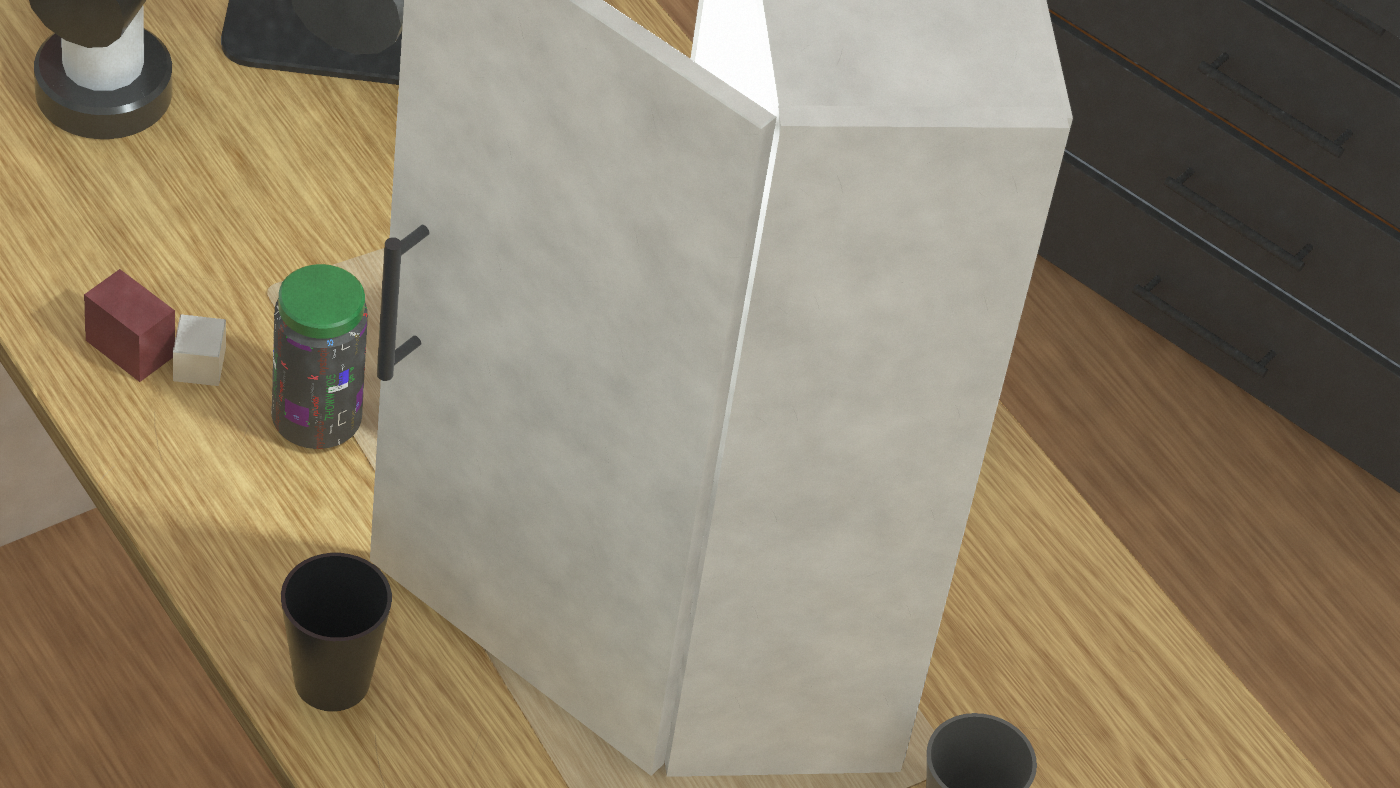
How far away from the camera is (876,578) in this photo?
2.358 m

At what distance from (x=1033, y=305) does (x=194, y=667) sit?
1.010 m

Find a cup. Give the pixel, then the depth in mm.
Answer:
(334, 627), 2532 mm

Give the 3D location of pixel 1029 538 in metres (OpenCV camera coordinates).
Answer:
(0.243, 0.107, 2.686)

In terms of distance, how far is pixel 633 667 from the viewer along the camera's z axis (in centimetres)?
244.1

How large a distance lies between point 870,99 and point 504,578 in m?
0.577

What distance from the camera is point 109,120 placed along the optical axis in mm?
2826

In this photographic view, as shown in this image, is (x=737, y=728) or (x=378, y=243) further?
(x=378, y=243)

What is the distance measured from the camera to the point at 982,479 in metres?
2.717

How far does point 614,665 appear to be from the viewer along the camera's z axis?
8.057 ft

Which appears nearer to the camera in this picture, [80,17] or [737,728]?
[737,728]

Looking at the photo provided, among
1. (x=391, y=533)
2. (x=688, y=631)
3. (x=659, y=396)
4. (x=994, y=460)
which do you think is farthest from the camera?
(x=994, y=460)

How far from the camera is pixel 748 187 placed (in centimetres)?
206.1

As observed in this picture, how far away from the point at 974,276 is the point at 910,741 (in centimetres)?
51.9

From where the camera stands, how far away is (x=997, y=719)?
8.144 ft

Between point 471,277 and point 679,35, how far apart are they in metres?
0.732

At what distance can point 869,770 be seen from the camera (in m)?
2.529

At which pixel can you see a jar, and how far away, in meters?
[319,356], 2.579 meters

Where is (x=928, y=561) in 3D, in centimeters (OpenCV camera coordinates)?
(14.8, 10.8, 234.9)
